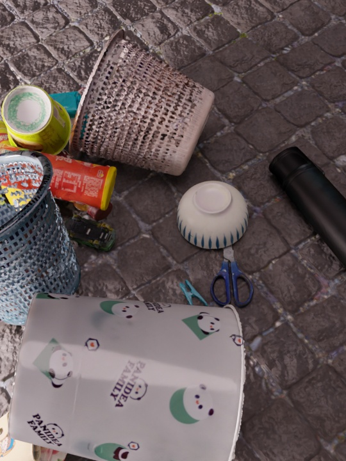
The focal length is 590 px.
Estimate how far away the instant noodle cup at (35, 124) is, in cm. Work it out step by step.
Endpoints: (2, 119), (70, 119)
True size ≈ 11.1 cm
Size in the image = 70 - 2 = 68 px
Depth = focal length × true size / size in the image = 590 × 11.1 / 68 = 96.3 cm
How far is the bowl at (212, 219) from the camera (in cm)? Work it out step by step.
Endpoints: (177, 215), (248, 215)
True size ≈ 11.5 cm
Size in the image = 248 - 177 = 71 px
Depth = focal length × true size / size in the image = 590 × 11.5 / 71 = 95.6 cm
